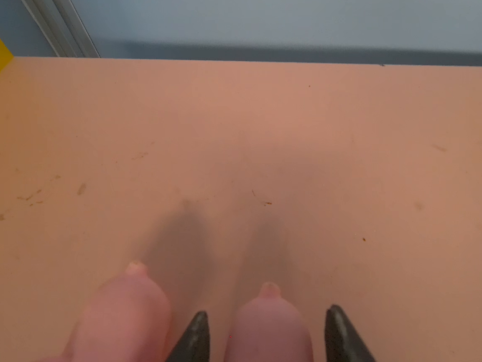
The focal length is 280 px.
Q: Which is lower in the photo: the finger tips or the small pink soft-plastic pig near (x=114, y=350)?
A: the small pink soft-plastic pig near (x=114, y=350)
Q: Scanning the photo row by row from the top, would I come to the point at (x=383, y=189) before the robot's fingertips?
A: yes
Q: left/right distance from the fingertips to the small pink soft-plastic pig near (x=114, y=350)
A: left 48 millimeters
